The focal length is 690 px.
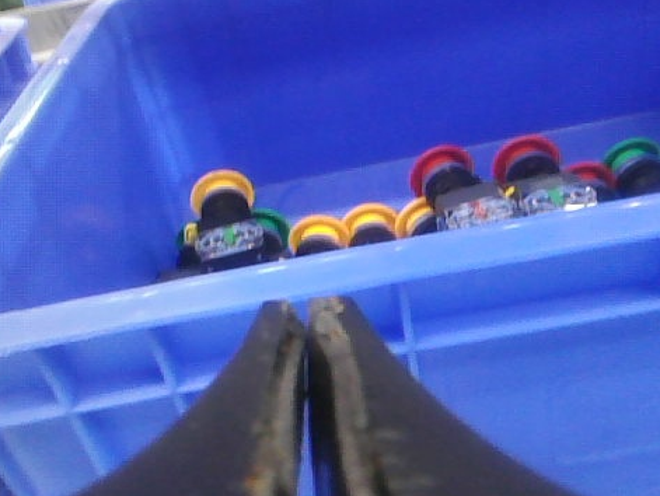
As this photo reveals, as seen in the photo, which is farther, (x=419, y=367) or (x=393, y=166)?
(x=393, y=166)

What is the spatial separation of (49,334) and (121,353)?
0.021 metres

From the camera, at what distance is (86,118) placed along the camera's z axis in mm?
344

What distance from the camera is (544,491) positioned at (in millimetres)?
69

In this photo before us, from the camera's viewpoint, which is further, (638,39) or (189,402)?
(638,39)

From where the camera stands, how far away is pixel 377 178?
1.622ft

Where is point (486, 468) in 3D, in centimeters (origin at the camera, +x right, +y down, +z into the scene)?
(1.6, 2.2, 7.3)

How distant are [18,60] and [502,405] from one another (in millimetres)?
344

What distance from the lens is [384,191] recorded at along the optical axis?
482 millimetres

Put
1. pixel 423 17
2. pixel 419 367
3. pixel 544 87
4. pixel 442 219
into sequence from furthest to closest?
pixel 544 87 → pixel 423 17 → pixel 442 219 → pixel 419 367

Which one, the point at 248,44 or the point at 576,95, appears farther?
the point at 576,95

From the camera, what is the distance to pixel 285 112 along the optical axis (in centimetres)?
47.7

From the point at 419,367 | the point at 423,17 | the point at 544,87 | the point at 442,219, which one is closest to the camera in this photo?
the point at 419,367

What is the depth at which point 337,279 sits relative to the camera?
172mm

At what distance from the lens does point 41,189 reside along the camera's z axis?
0.919ft

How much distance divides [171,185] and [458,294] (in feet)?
1.098

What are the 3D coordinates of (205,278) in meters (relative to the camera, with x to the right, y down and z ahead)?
(-0.032, 0.008, 0.179)

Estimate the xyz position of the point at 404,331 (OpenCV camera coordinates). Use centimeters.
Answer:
(2.0, 2.2, 18.5)

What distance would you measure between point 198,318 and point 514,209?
232 mm

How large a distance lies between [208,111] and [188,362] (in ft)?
1.021

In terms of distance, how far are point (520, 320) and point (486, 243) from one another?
0.028 metres

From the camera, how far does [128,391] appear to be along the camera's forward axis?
0.635 feet

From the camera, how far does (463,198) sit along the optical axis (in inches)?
14.50
